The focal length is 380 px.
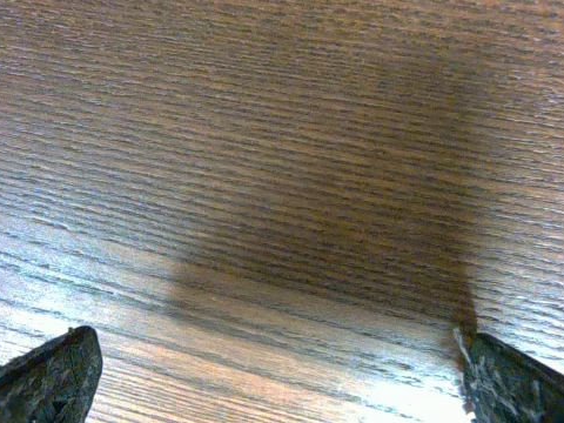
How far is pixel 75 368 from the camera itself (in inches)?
3.34

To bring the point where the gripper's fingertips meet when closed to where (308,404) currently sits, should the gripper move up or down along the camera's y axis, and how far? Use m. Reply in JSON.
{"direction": "down", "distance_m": 0.021}

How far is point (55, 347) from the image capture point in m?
0.080

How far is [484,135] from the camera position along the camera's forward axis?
9.0cm

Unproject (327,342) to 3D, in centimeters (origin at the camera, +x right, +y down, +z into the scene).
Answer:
(1.3, 3.6, 10.5)

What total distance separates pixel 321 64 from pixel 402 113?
2.3cm

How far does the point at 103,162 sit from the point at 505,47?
106mm

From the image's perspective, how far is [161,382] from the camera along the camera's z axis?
0.380 ft

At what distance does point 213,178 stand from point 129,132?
26 millimetres

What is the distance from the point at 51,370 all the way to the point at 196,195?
51 millimetres

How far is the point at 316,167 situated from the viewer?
0.098 metres

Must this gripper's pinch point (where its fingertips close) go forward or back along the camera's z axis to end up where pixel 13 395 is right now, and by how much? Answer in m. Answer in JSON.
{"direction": "back", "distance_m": 0.028}

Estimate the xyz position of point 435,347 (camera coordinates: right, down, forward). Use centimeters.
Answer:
(4.1, 3.6, 10.1)

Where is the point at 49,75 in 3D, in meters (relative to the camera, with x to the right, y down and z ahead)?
(-0.064, -0.038, 0.105)

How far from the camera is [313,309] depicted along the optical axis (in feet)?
0.342

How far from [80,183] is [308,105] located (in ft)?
0.224

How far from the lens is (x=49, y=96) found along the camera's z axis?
10.6cm

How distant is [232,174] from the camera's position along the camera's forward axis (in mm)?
102

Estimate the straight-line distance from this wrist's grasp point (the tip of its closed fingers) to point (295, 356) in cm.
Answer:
1.4

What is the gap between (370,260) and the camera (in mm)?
99

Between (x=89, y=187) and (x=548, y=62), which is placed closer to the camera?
(x=548, y=62)

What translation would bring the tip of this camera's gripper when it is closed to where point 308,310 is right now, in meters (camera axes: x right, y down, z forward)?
(0.007, -0.007, 0.010)
